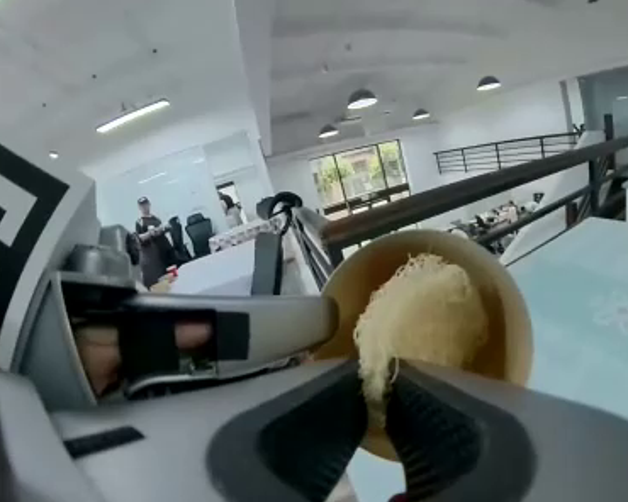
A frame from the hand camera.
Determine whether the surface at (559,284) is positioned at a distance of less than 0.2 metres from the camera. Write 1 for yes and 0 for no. 0
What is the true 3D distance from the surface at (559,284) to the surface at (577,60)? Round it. Roughly 5.8 metres.
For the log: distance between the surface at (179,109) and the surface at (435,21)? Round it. Roughly 4.8 metres.
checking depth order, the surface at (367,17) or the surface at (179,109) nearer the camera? The surface at (367,17).
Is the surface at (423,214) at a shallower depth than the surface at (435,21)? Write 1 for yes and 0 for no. 1
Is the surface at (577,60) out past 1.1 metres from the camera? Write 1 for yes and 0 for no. 1
